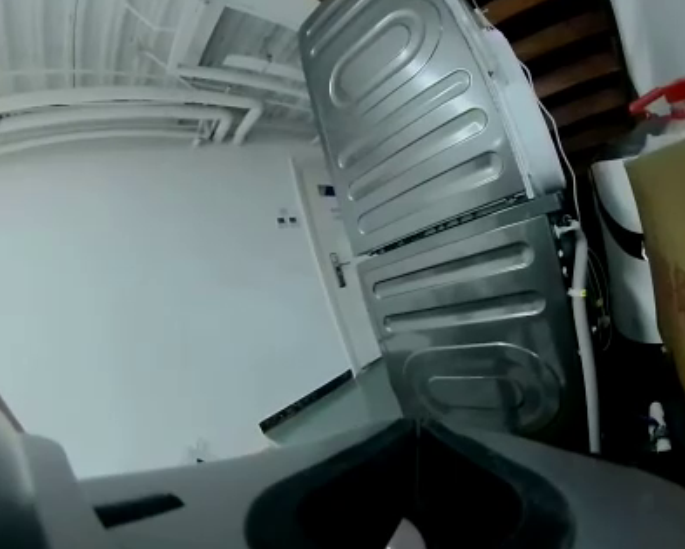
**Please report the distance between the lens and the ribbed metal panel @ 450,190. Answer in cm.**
About 47 centimeters from the camera.

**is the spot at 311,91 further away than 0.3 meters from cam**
Yes.

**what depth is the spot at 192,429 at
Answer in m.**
Roughly 1.56 meters from the viewpoint.

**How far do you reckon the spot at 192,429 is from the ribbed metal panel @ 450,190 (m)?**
Approximately 2.01 meters.

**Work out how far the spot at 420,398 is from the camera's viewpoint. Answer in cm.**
About 64 centimeters from the camera.

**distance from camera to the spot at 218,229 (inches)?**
I'd say 76 inches.

